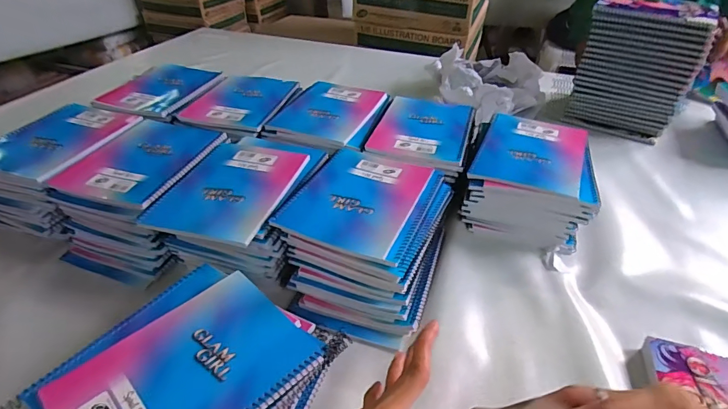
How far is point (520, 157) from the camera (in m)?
0.624
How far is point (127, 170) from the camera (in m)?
0.591
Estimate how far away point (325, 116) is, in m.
0.731
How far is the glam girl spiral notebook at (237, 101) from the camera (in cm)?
76.2
